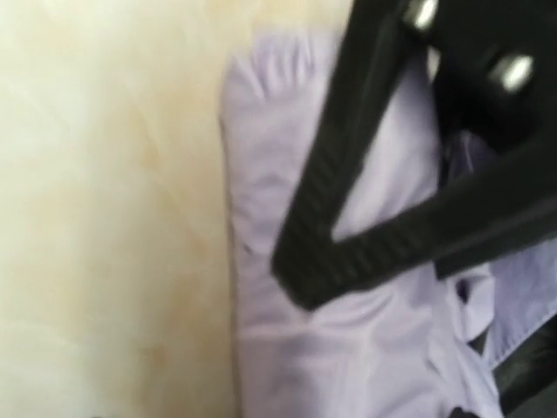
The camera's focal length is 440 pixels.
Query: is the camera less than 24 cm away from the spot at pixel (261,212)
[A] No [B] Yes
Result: B
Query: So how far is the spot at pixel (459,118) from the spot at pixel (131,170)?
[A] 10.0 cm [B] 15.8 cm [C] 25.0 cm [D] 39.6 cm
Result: A
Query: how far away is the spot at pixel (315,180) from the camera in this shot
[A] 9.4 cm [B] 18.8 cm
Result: A
